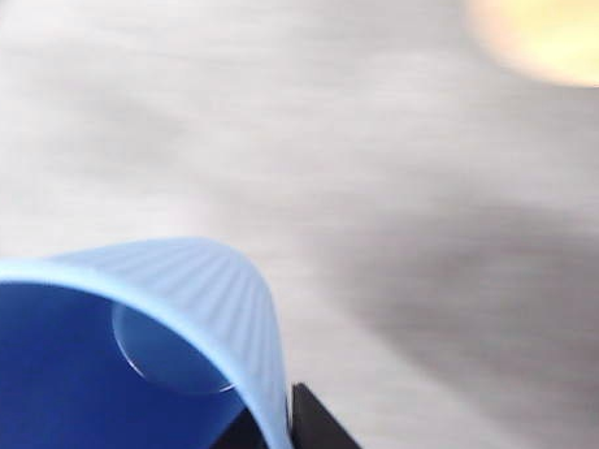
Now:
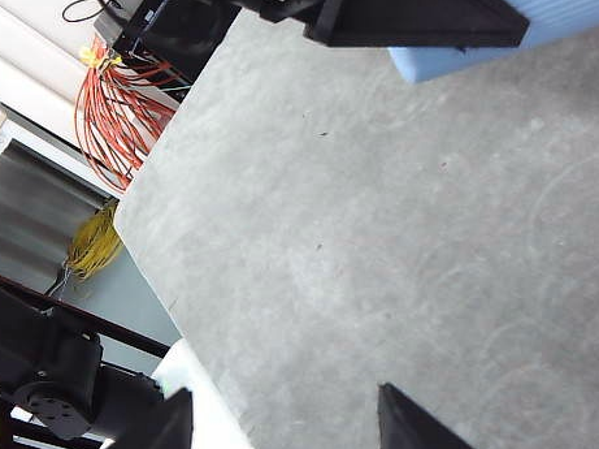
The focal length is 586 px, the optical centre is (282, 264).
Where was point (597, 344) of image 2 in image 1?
[493, 310]
